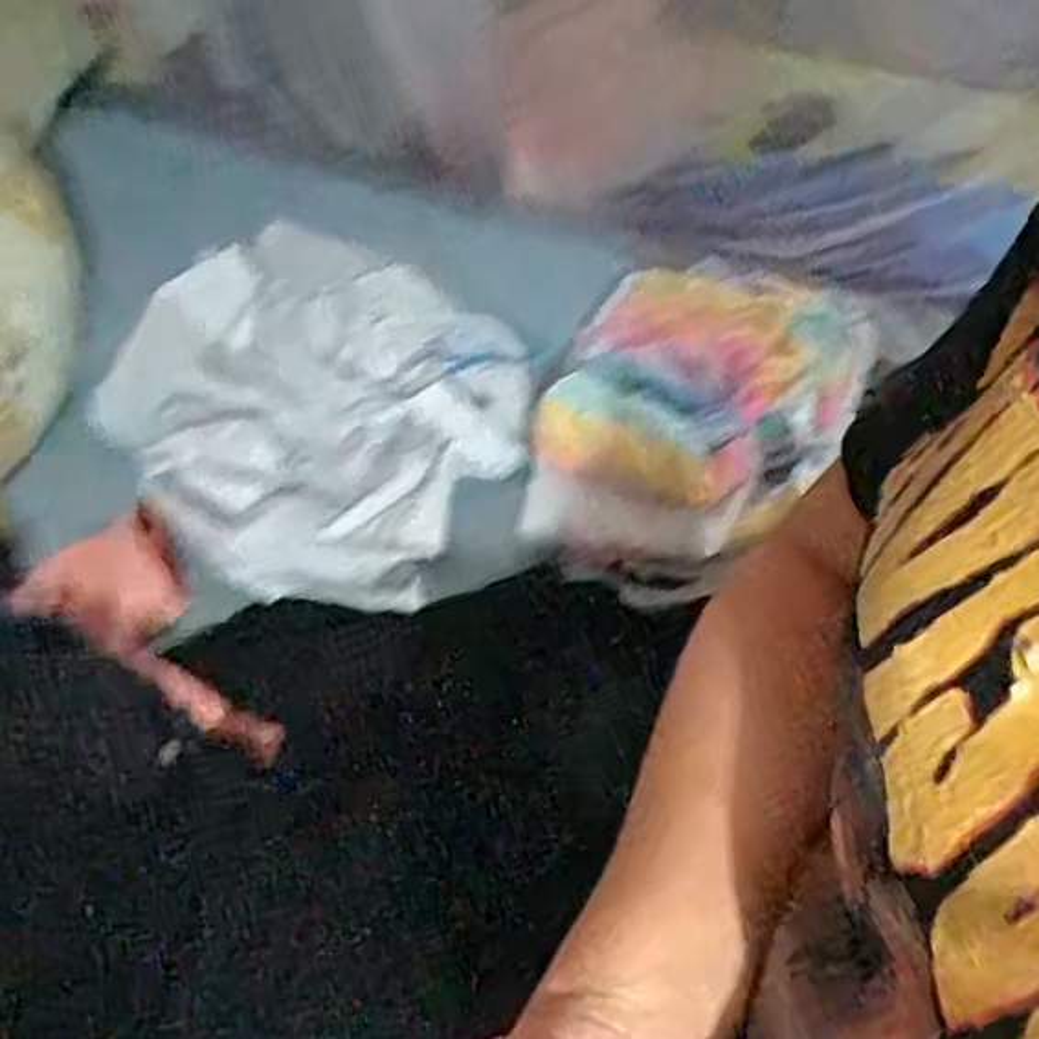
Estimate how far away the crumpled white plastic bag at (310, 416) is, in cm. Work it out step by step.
Edge pixels: (89, 411), (529, 411)
True span ~ 38.6 cm
Apparent span = 529 - 89 = 440 px
Focal length ~ 1100 px
Depth = focal length * true span / apparent span = 1100 * 38.6 / 440 = 96.5 cm
